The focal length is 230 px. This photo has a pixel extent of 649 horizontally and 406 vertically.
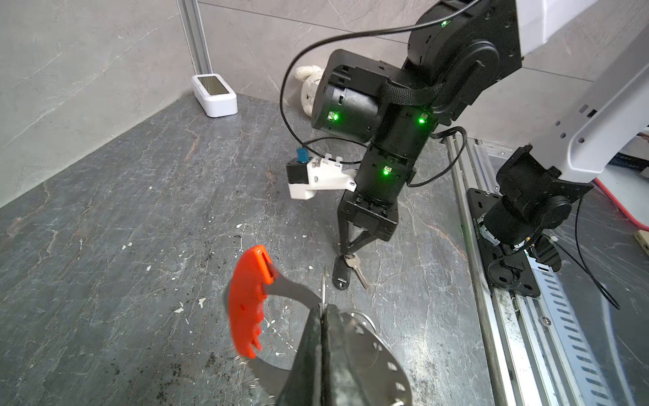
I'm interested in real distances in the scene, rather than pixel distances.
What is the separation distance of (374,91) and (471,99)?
3.19 inches

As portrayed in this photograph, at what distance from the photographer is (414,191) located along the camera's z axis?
458 millimetres

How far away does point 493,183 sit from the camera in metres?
0.499

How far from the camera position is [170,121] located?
1.731 feet

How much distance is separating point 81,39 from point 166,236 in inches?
14.85

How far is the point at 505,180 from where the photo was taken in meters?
0.339

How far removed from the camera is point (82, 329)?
9.87 inches

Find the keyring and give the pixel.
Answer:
[372,351]

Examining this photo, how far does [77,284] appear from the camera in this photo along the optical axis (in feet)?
0.920

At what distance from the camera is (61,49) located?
382mm

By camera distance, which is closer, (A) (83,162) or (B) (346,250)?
(B) (346,250)

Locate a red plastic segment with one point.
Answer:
(247,298)

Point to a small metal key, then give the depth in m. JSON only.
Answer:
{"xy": [352, 261], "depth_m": 0.339}

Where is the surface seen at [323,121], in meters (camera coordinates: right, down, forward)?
(0.000, -0.063, 0.216)

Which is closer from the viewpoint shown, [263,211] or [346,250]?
[346,250]

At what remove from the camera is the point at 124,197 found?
373 millimetres

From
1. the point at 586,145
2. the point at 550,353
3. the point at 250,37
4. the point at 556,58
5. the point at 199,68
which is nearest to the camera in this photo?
the point at 586,145

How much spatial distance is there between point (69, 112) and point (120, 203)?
0.207 metres

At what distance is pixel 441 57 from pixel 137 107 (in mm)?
634

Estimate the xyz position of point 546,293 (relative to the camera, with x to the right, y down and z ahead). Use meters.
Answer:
(0.330, 0.141, 0.336)
